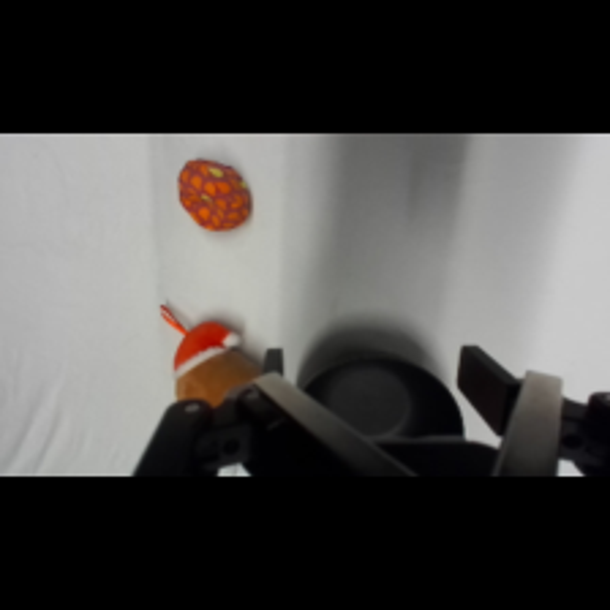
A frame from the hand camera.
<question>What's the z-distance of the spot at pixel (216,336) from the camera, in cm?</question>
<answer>The spot at pixel (216,336) sits about 34.9 centimeters away.</answer>
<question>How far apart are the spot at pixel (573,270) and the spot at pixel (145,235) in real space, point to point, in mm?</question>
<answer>Best guess: 455 millimeters.</answer>
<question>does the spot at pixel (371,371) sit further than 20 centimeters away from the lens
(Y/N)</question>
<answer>Y</answer>
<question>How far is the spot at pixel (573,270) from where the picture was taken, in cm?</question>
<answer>Approximately 33.9 centimeters.</answer>
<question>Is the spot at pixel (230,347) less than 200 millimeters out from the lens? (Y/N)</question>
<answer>N</answer>
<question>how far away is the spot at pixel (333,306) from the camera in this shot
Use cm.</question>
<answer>The camera is 36.7 centimeters from the spot at pixel (333,306).</answer>
